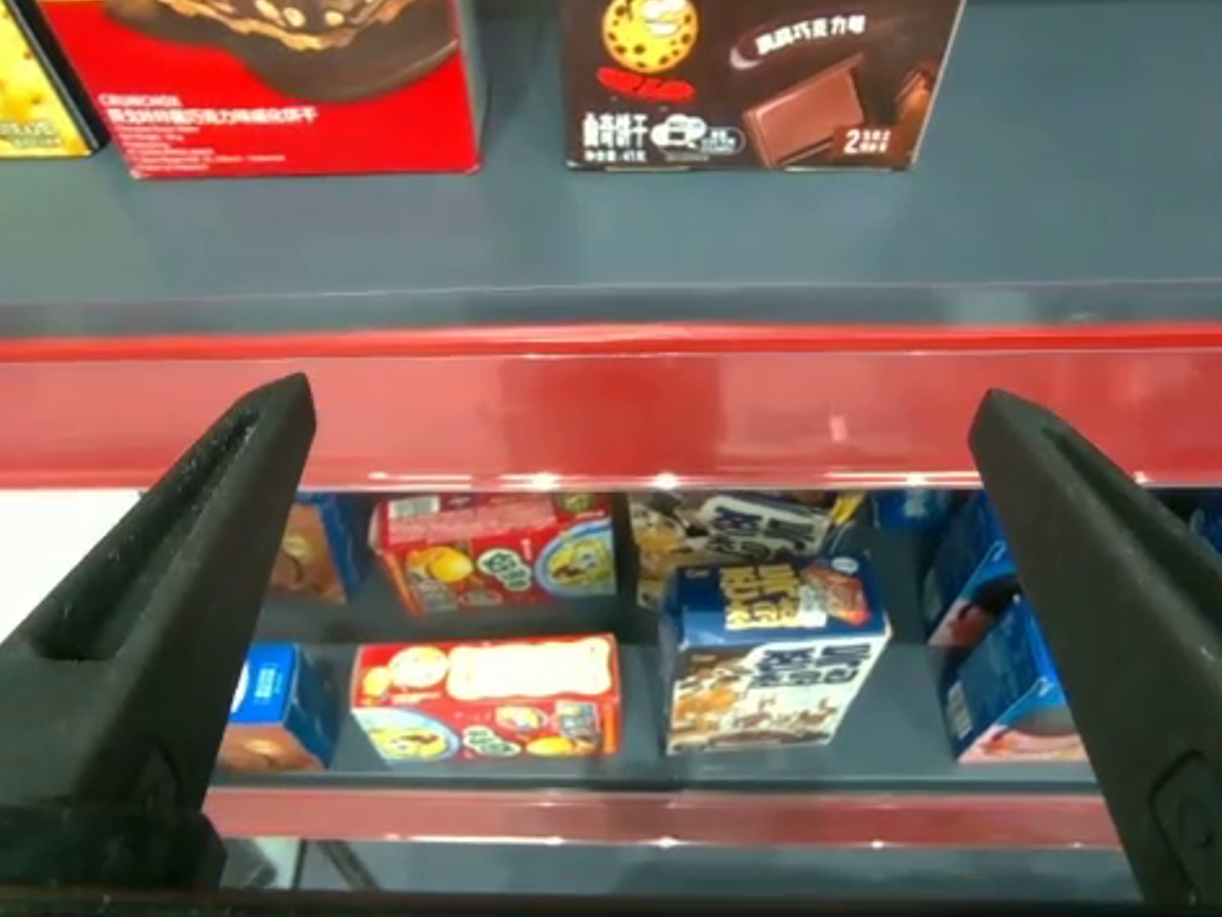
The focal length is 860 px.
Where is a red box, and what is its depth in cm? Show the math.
Location: (513, 698)
Opposite edges: (353, 703), (619, 694)
Apparent size = √((619 − 353)² + (703 − 694)²) = 266 px
True size ≈ 15.1 cm
Depth = focal length × true size ÷ apparent size = 860 × 15.1 ÷ 266 = 48.8 cm
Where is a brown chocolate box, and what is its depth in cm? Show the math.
Location: (726, 76)
Opposite edges: (565, 76), (938, 76)
Apparent size = 938 − 565 = 373 px
True size ≈ 8.9 cm
Depth = focal length × true size ÷ apparent size = 860 × 8.9 ÷ 373 = 20.5 cm
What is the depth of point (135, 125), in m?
0.23
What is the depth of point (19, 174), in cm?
24.1
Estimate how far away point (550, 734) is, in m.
0.51
